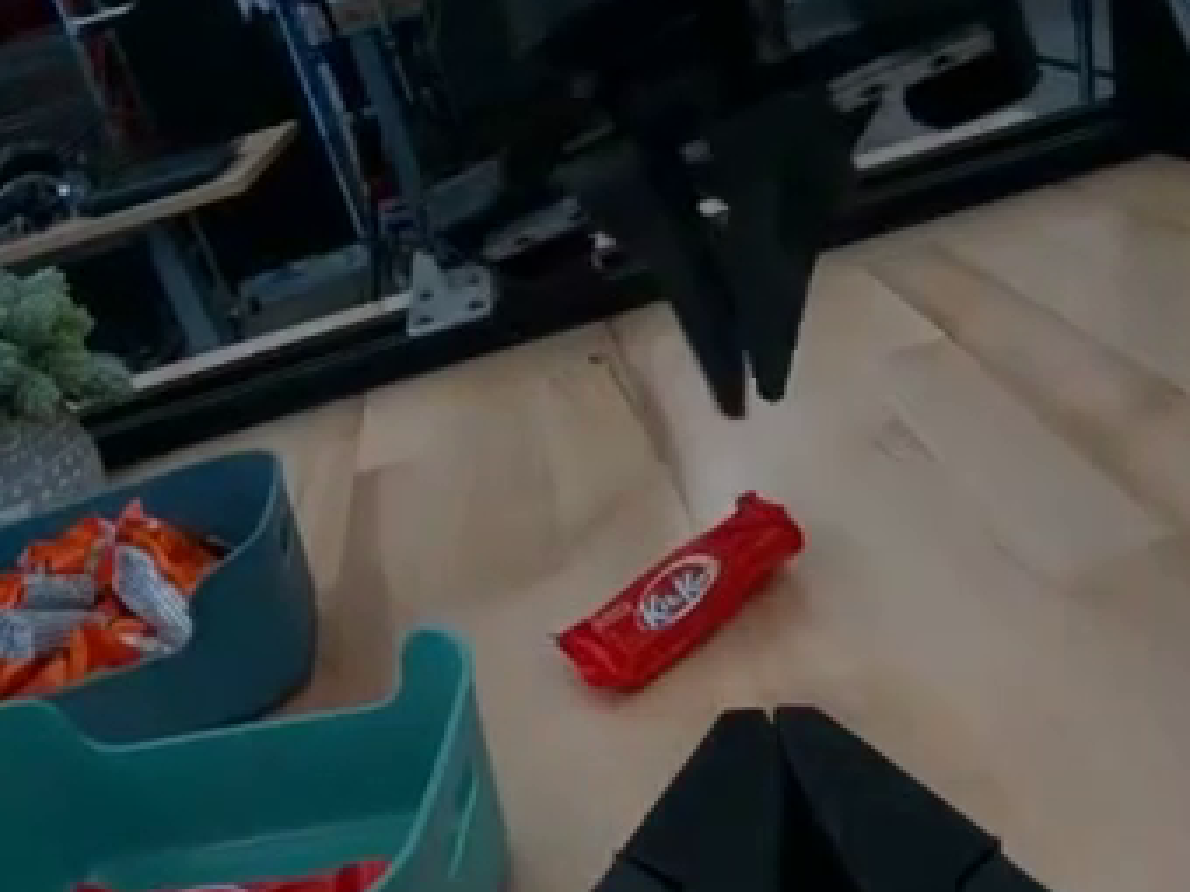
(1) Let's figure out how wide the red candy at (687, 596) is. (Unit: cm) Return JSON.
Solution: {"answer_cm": 2.7}
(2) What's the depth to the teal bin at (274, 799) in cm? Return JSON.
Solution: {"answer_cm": 31.3}
